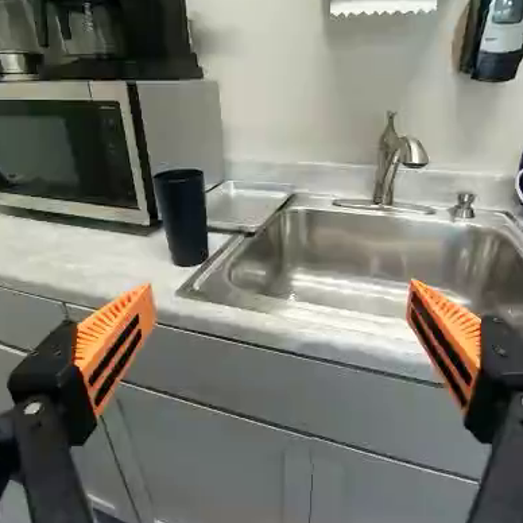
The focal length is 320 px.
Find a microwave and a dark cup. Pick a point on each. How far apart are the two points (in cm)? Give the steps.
Microwave: at (59, 147), depth: about 68.5 cm
Dark cup: at (179, 188), depth: about 53.4 cm
Gap across the image: about 32.1 cm
Depth gap = 68.5 - 53.4 = 15.1 cm
Distance = sqrt(gap across the image^2 + depth gap^2) = sqrt(32.1^2 + 15.1^2) = 35.5 cm
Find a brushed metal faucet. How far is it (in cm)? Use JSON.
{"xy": [410, 157], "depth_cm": 61.1}
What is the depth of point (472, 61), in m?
0.71
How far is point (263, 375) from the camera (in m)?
0.48
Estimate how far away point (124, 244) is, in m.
0.68
